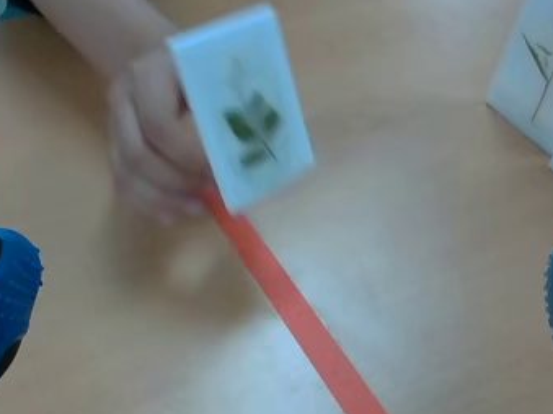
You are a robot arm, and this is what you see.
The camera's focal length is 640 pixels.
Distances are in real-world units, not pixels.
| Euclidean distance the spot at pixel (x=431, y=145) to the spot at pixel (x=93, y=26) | 26.5 centimeters |
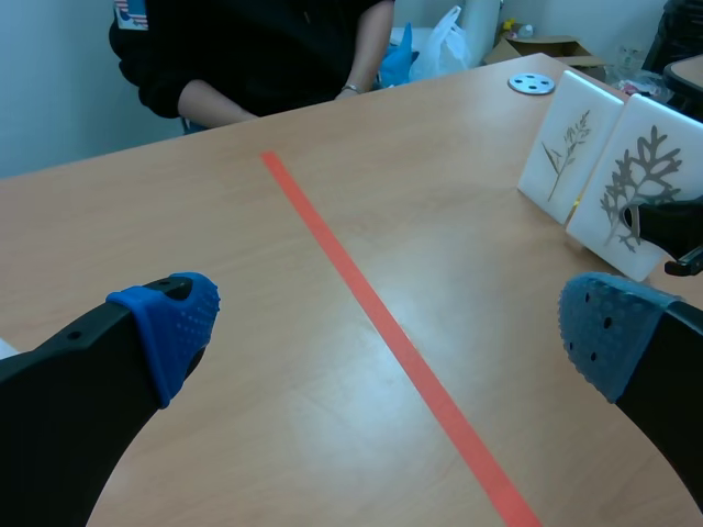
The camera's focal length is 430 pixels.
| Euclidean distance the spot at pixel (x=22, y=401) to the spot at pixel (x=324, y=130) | 59.3 centimeters |
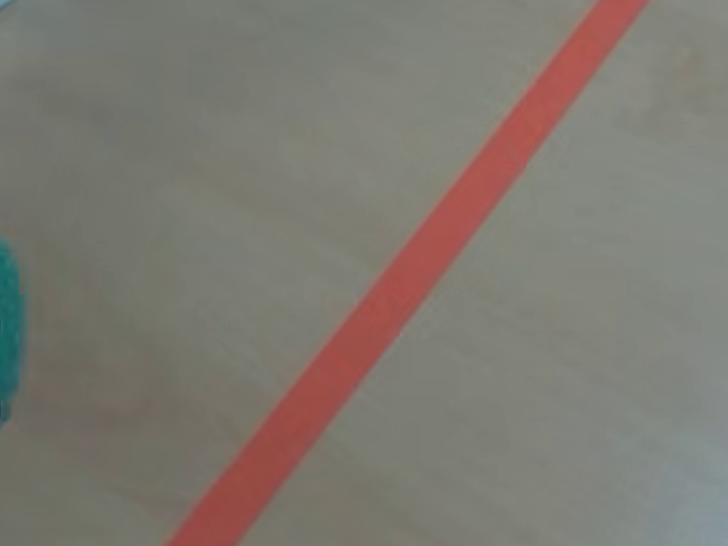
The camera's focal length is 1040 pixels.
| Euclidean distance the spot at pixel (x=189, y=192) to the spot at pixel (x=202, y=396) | 9.3 centimeters |
